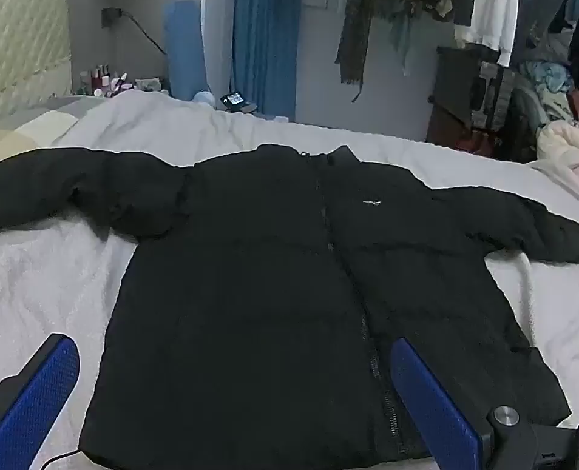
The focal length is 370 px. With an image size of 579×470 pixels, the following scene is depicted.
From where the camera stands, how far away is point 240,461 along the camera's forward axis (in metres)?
0.283

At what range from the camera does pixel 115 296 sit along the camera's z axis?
0.458 meters

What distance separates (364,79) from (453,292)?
2.194 m

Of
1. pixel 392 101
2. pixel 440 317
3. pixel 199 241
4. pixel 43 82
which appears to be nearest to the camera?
pixel 440 317

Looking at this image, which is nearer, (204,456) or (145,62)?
(204,456)

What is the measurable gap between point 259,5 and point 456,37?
4.188ft

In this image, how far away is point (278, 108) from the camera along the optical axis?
2430mm

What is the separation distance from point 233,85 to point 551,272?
2.130 meters

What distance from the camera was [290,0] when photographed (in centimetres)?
200.0

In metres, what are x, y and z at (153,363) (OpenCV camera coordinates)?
(-0.137, 0.135, 0.353)

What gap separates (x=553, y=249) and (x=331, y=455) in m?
0.665

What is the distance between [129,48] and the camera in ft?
4.869

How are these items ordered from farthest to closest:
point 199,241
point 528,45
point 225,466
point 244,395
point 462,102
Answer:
point 462,102 → point 528,45 → point 199,241 → point 244,395 → point 225,466

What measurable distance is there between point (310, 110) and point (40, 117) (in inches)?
79.34

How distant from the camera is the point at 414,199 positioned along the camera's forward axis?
2.308 ft

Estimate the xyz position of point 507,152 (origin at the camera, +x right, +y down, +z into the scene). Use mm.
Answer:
(1327, -474, 1928)

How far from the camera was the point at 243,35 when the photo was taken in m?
2.117

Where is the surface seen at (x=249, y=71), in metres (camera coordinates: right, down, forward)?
(-0.234, -1.063, 2.253)

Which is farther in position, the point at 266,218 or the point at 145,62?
the point at 145,62

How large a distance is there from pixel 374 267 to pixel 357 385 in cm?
21.8

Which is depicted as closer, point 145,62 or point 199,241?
point 199,241

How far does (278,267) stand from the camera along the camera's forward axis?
51.0cm

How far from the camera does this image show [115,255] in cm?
50.6
